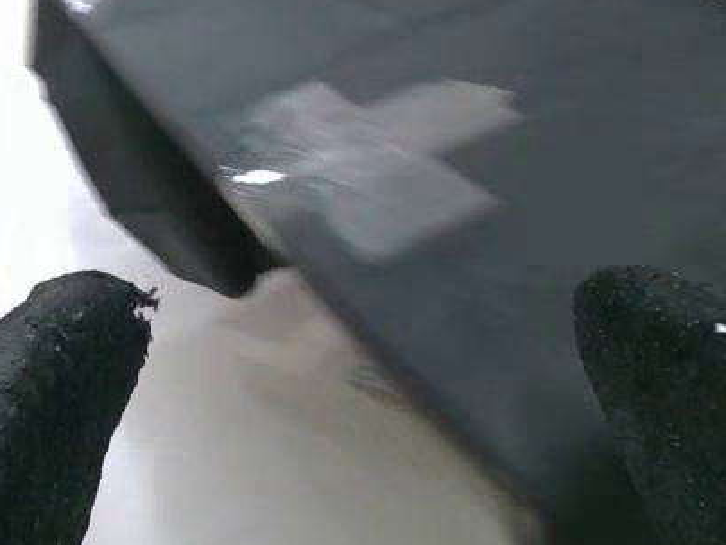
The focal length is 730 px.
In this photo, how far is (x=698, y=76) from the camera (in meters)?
0.324

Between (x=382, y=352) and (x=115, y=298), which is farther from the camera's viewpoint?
(x=382, y=352)

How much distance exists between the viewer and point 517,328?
0.226 metres

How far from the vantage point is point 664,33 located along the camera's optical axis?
0.360m

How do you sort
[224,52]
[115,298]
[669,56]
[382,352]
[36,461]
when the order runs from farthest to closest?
[224,52] → [669,56] → [382,352] → [115,298] → [36,461]

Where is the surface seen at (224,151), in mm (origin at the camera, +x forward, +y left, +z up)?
(342, 67, 58)

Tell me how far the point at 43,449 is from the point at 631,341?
0.223 ft

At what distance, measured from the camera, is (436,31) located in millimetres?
413

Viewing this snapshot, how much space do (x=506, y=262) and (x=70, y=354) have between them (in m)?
0.191

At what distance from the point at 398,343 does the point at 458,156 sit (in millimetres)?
110

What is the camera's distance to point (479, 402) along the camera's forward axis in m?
0.207

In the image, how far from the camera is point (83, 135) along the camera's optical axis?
0.801 metres

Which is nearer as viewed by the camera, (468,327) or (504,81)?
(468,327)

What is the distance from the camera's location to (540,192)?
27.8 cm

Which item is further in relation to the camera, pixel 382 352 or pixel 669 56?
pixel 669 56

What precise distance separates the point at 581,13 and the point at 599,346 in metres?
0.343

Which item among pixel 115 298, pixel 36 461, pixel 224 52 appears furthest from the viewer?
pixel 224 52

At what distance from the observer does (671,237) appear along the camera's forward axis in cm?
24.7

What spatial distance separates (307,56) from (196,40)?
0.100 m

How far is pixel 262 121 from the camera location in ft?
1.184

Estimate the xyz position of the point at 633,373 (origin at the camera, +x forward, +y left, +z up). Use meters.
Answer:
(0.091, -0.032, -0.012)

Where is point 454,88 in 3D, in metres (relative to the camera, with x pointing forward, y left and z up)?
(0.355, -0.044, 0.090)

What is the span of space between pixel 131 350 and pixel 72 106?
780 millimetres
